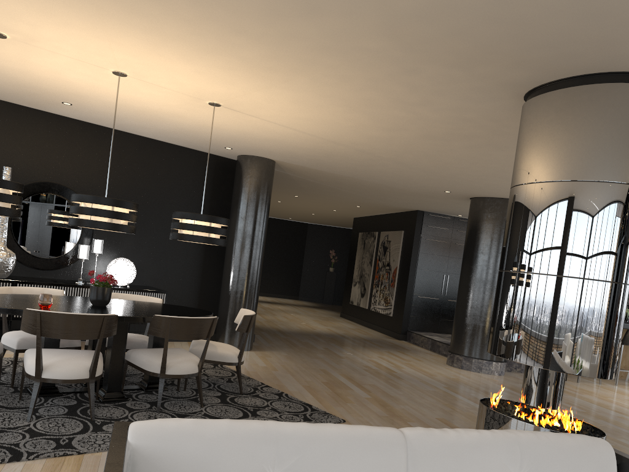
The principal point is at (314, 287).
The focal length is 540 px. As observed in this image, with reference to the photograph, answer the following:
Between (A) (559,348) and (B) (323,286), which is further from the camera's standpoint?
(B) (323,286)

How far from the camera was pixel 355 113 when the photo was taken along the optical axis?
15.8ft

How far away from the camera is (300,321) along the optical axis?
41.1 ft

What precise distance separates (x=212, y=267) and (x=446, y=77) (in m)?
5.07

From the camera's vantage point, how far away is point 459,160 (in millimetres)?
6145

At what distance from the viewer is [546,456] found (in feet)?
6.96

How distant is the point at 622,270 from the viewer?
328 cm

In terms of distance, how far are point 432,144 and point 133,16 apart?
3.24 m

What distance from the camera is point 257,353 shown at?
25.1 ft

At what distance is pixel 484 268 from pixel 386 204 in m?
3.12

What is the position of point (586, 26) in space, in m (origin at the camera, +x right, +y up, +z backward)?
(1.38, 1.33, -2.75)

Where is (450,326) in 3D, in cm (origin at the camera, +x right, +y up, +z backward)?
(292, -83, -1163)

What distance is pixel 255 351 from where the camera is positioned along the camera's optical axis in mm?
7832

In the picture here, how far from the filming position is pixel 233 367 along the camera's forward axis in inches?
256

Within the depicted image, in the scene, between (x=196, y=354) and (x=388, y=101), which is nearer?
(x=388, y=101)

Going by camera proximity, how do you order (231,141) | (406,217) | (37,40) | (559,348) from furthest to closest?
(406,217) > (231,141) > (37,40) > (559,348)

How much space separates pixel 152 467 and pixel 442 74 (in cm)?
311

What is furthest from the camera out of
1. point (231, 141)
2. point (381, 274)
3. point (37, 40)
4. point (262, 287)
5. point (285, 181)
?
point (262, 287)

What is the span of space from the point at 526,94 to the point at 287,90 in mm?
1832

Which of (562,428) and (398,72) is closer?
(562,428)

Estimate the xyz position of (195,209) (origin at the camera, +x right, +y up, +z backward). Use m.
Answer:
(-1.70, 1.11, -7.72)

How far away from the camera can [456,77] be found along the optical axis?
12.0 ft

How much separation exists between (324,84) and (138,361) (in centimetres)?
268
